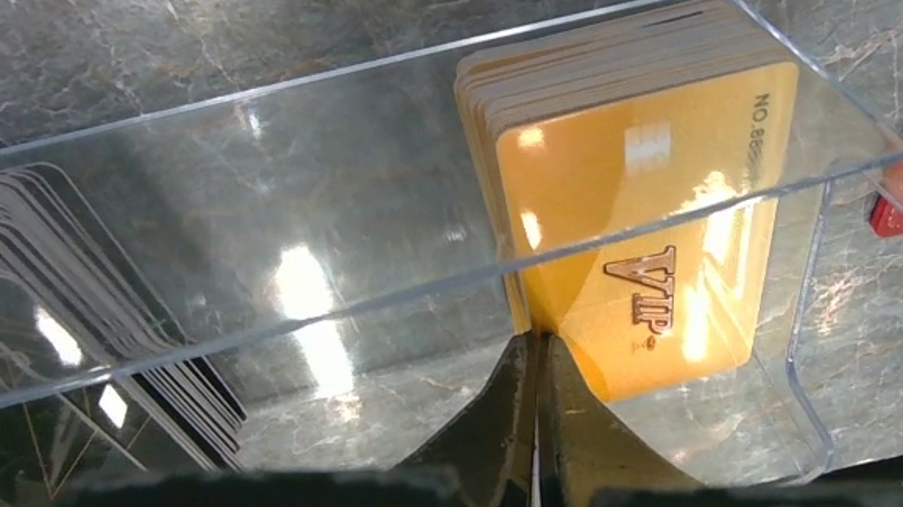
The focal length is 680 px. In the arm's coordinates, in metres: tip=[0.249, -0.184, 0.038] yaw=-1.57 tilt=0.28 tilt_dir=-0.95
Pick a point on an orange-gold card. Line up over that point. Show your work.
Orange-gold card: pixel (649, 303)
Where the gripper would land: (511, 263)
Gap right in the picture ~ 0.023 m
Gap up in the picture ~ 0.013 m (measured parallel to the ground, though from here the point appears below the landing spot)
Picture right, in the arm's axes = (cos(yaw), sin(yaw)) = (cos(-1.57), sin(-1.57)) = (0.001, -1.000)
Picture up, in the arm's axes = (-sin(yaw), cos(yaw)) = (1.000, 0.001)
Move = gap right * picture right + gap up * picture up = 0.023 * (0.001, -1.000) + 0.013 * (1.000, 0.001) = (0.013, -0.023) m
Target = tip + move = (0.249, -0.184) + (0.013, -0.023) = (0.262, -0.207) m
Length of the move = sqrt(0.013**2 + (-0.023)**2) = 0.026 m
Lined up to begin with (within 0.02 m)? 0.026 >= 0.02, so no
